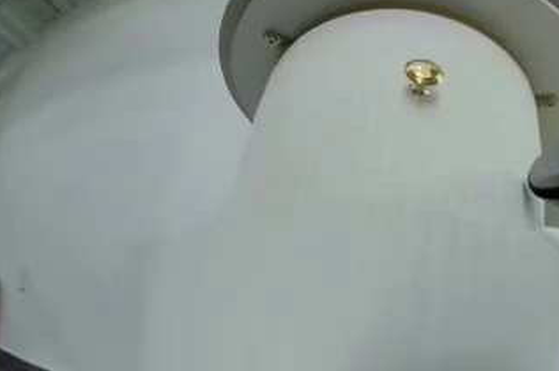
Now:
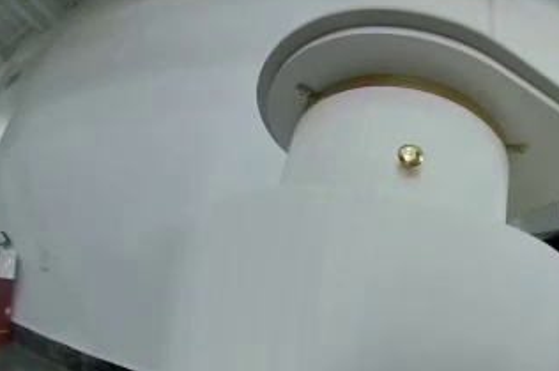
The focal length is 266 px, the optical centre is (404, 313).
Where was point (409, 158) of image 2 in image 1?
[422, 76]
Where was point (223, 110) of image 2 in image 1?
[199, 104]
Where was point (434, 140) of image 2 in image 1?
[448, 60]
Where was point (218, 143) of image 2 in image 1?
[193, 139]
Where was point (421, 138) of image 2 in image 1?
[434, 59]
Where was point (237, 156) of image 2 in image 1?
[214, 150]
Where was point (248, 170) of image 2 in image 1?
[225, 164]
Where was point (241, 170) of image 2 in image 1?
[218, 165]
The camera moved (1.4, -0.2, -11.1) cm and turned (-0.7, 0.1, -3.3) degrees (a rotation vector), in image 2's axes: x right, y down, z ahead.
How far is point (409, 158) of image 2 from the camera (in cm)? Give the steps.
In image 1: (422, 76)
Lens distortion: too large to triangulate
Depth by eye ≈ 25.2 cm
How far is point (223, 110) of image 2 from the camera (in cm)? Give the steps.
In image 1: (199, 104)
Lens distortion: too large to triangulate
Depth by eye ≈ 70.2 cm
